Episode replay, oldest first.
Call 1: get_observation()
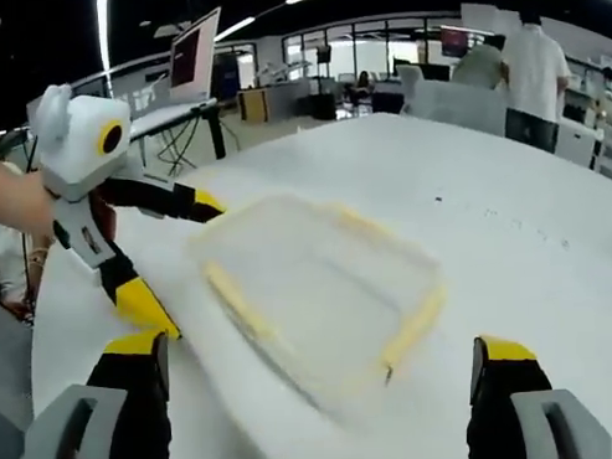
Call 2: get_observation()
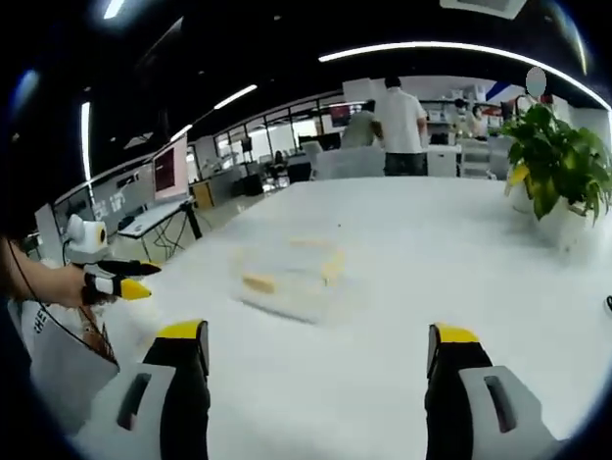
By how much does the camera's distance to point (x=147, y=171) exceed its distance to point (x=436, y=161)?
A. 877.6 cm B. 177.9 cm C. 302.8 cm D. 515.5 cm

B

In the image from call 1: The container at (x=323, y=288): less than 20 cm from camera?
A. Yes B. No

B

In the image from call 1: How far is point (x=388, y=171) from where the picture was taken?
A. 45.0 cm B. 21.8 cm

A

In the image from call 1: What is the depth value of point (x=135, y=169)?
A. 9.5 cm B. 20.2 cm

B

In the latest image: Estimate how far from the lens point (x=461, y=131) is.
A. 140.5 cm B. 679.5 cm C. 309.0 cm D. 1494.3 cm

C

